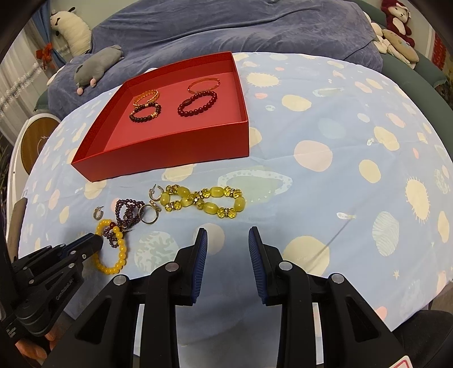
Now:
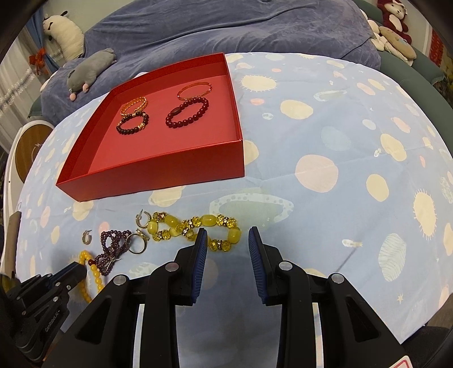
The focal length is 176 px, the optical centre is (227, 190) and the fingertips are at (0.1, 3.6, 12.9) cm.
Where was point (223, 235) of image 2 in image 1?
[230, 204]
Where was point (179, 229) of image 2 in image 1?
[190, 198]
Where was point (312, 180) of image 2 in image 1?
[309, 161]
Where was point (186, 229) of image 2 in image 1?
[197, 198]
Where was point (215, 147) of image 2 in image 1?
[224, 127]
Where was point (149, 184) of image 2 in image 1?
[162, 162]
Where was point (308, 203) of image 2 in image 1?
[305, 180]
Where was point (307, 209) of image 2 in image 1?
[305, 185]
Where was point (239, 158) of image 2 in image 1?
[245, 138]
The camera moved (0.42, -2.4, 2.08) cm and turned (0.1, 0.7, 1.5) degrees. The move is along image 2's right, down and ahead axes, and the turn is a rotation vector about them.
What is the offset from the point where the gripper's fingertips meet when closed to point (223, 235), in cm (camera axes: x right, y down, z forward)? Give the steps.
In image 1: (230, 204)
Lens distortion: small
With the camera's turn undone = (230, 204) rotated by (-0.1, -0.7, -1.5) degrees = (228, 204)
Disparity in y = 204 - 235 = -31 px
Pixels from centre = 204 - 190 = 14 px
Depth = (focal length · move down - pixels from centre · move ahead) / disparity = (176 · (-2.4) - 14 · 2.08) / (-31) = (-422.4 - 29.12) / (-31) = -451.52 / (-31) = 14.6 cm
Right of the camera = (x - centre x) · depth / focal length = (223 - 227) · 14.6 / 176 = -0.3 cm
Down from the camera = (y - centre y) · depth / focal length = (235 - 190) · 14.6 / 176 = 3.7 cm
Offset = (right, down, depth) - fingertips = (-0.3, 3.7, 14.6) - (0.1, 3.6, 12.9) = (-0.4, 0.1, 1.7) cm
Between the fingers? maybe
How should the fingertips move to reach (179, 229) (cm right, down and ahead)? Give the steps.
In image 1: (190, 198)
Lens distortion: small
With the camera's turn undone = (190, 198) rotated by (-0.1, -0.7, -1.5) degrees = (188, 199)
Disparity in y = 199 - 229 = -30 px
Pixels from centre = 199 - 190 = 9 px
Depth = (focal length · move down - pixels from centre · move ahead) / disparity = (176 · (-2.4) - 9 · 2.08) / (-30) = (-422.4 - 18.72) / (-30) = -441.12 / (-30) = 14.7 cm
Right of the camera ≈ -4.2 cm
Down from the camera ≈ 3.4 cm
Offset = (right, down, depth) - fingertips = (-4.2, 3.4, 14.7) - (0.1, 3.6, 12.9) = (-4.3, -0.2, 1.8) cm
Between the fingers? no
